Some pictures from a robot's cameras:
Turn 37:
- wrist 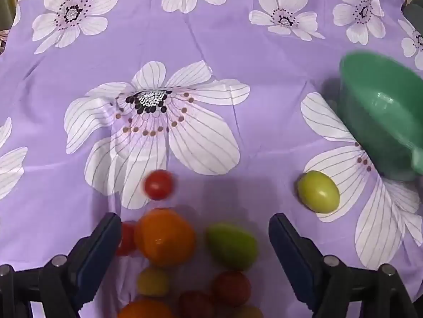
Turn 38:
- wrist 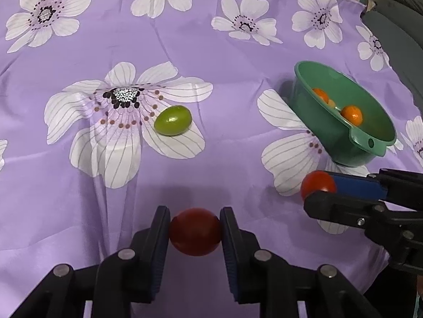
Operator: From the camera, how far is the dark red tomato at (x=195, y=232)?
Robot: 0.105 m
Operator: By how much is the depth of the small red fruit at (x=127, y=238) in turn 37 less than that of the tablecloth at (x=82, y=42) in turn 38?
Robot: 0.229 m
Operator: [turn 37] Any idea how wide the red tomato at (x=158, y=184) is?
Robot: 0.031 m
